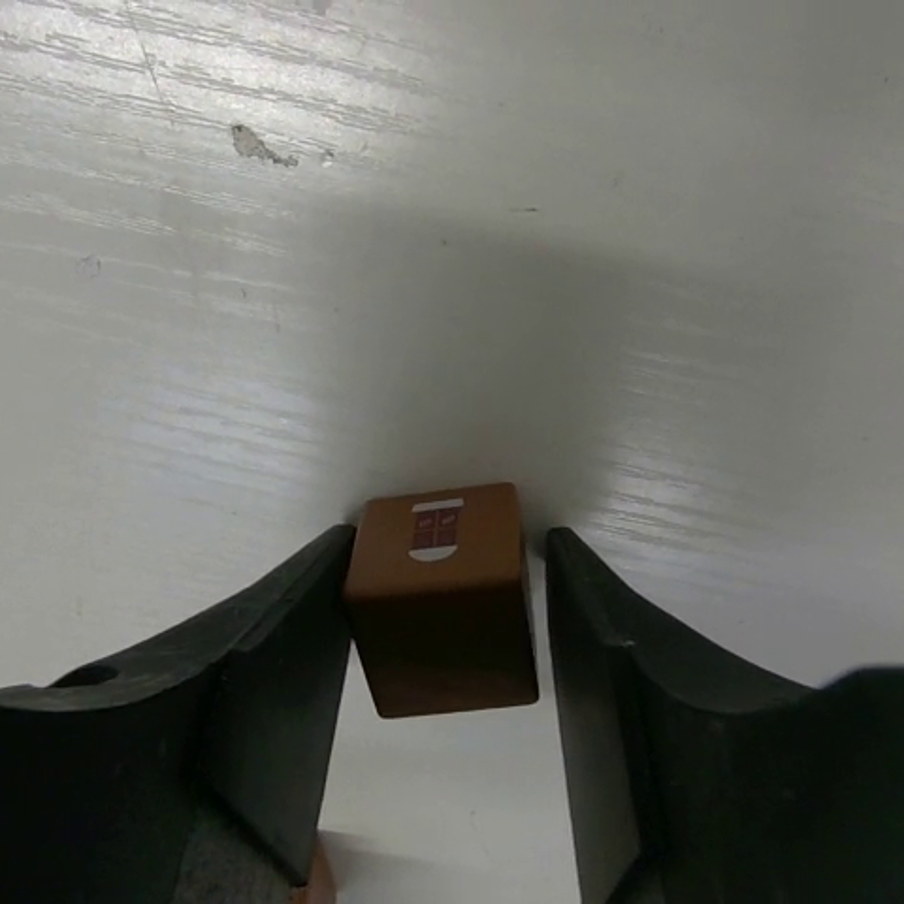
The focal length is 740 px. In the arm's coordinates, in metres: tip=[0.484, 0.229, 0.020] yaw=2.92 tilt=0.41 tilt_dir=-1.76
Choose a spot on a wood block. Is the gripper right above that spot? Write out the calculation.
Wood block: at (437, 573)
Going straight down, the gripper lands at: (449, 541)
Offset right in the picture ≈ -0.001 m
Offset up in the picture ≈ 0.008 m (as if seen from straight overhead; perspective puts the point's pixel below the landing spot)
Picture right, in the arm's axes = (cos(yaw), sin(yaw)) = (cos(2.92), sin(2.92)) = (-0.976, 0.220)
Picture up, in the arm's axes = (-sin(yaw), cos(yaw)) = (-0.220, -0.976)
Move = offset right × picture right + offset up × picture up = -0.001 × (-0.976, 0.220) + 0.008 × (-0.220, -0.976) = (-0.001, -0.008) m
Target = tip + move = (0.484, 0.229) + (-0.001, -0.008) = (0.483, 0.221) m
Distance to move = √((-0.001)² + (-0.008)²) = 0.008 m
Lined up (within 0.02 m)? 0.008 < 0.02, so yes
